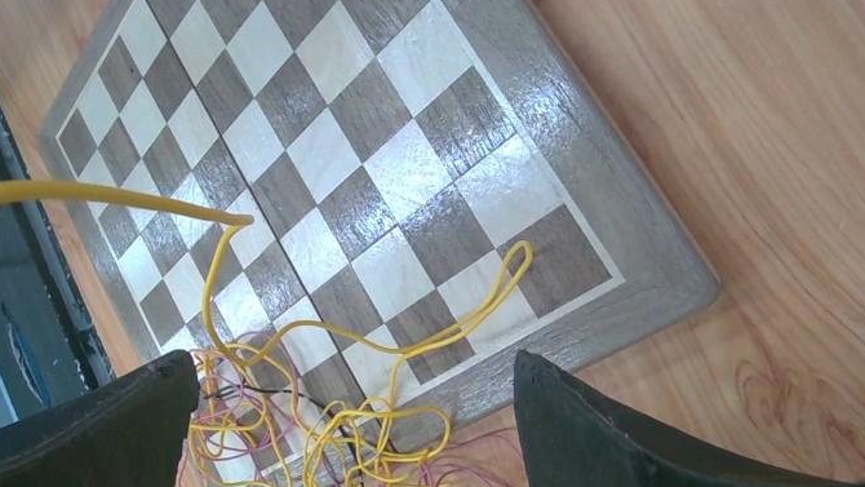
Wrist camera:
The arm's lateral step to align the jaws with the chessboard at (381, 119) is 10 millimetres right.
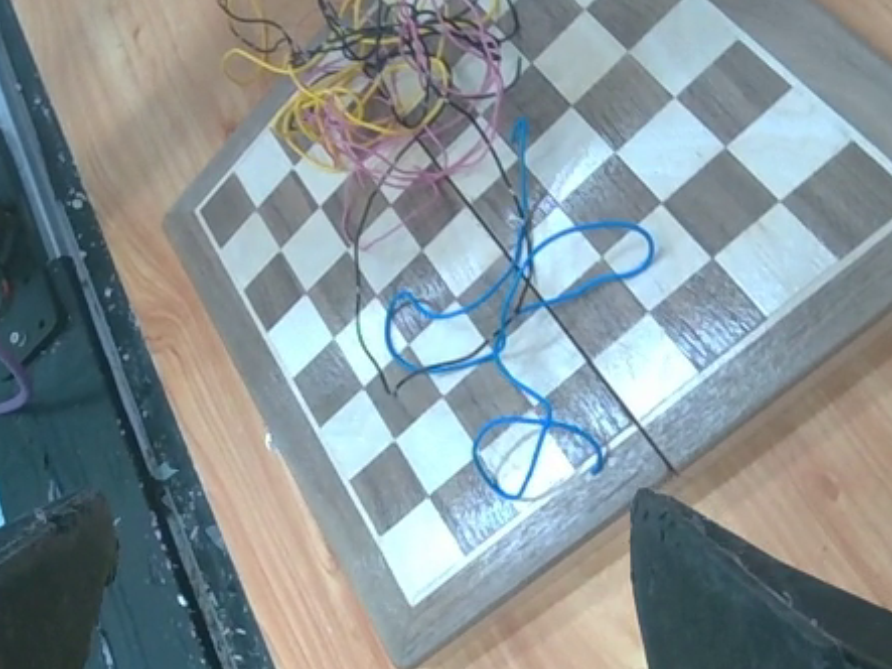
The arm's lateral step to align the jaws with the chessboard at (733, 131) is 131 millimetres right.
